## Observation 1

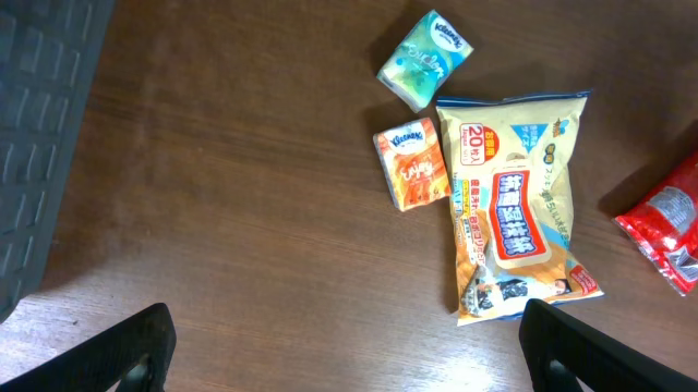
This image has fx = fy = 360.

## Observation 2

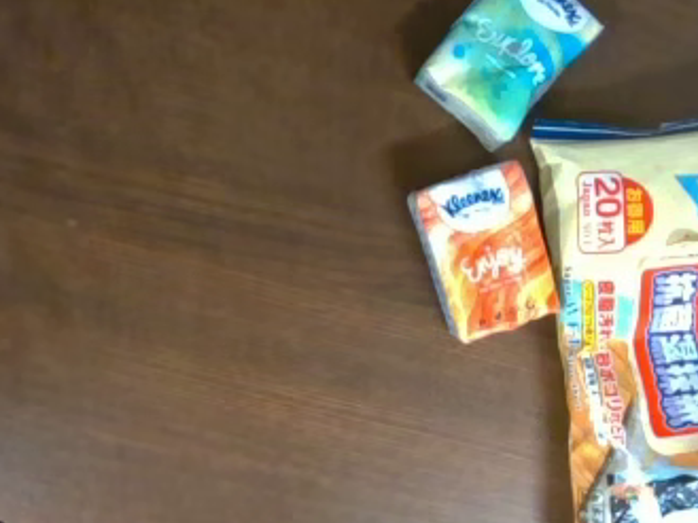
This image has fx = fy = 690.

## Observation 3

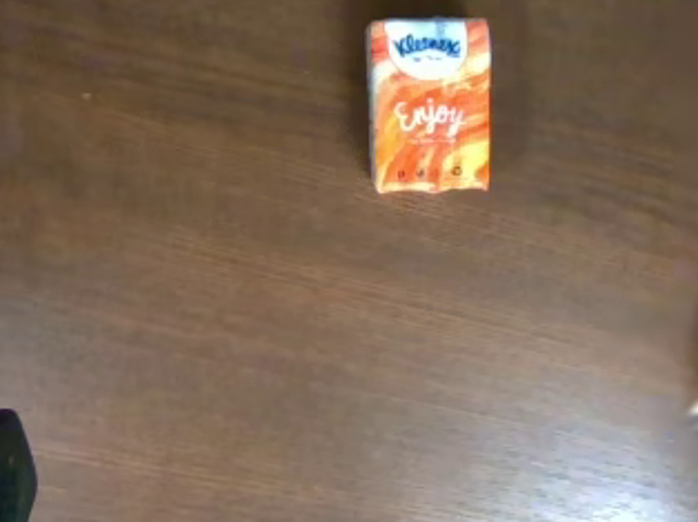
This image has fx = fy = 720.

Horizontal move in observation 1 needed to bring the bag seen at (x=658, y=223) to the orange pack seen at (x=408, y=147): left.
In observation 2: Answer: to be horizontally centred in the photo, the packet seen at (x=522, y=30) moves left.
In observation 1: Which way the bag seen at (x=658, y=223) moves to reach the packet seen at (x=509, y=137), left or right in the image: left.
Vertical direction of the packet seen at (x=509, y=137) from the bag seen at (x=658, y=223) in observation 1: up
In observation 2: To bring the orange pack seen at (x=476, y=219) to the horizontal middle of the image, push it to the left.
